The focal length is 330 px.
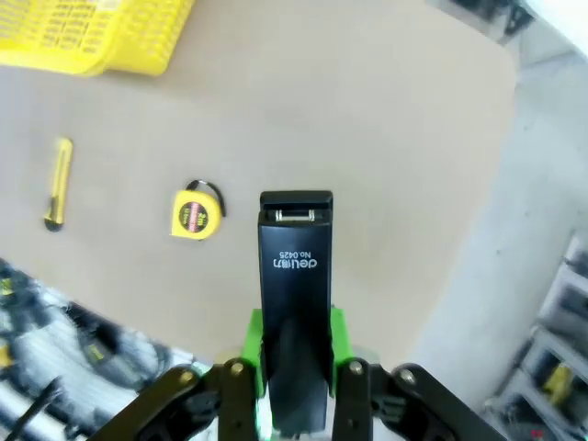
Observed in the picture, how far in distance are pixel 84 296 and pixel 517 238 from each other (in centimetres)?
170.6

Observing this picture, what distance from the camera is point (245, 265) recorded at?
0.437 m

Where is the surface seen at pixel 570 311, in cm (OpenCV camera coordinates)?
(157.1, 47.1, 139.1)

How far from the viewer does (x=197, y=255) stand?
0.434m

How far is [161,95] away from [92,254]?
0.832ft

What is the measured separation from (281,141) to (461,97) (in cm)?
24.6

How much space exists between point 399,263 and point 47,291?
0.737 meters

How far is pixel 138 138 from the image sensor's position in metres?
0.397

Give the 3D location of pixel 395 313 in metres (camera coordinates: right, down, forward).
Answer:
(0.145, 0.121, 0.453)

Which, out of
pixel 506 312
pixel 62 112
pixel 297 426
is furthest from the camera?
pixel 506 312

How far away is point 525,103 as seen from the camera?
124.3cm

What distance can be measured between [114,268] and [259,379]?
42.0 cm

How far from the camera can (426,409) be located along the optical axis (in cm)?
8.1

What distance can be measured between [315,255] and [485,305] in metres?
1.692

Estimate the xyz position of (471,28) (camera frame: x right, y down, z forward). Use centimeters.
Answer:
(24.2, -27.3, 35.2)

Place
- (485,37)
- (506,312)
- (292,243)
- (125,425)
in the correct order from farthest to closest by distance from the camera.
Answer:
(506,312) > (485,37) > (292,243) > (125,425)

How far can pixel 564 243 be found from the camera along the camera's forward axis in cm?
139.0

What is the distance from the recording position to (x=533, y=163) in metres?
1.307

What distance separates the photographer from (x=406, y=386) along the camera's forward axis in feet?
0.292

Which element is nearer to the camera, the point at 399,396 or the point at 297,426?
the point at 399,396

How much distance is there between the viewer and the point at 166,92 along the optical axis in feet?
1.253

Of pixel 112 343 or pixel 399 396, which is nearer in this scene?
pixel 399 396

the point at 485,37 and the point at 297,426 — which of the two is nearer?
the point at 297,426
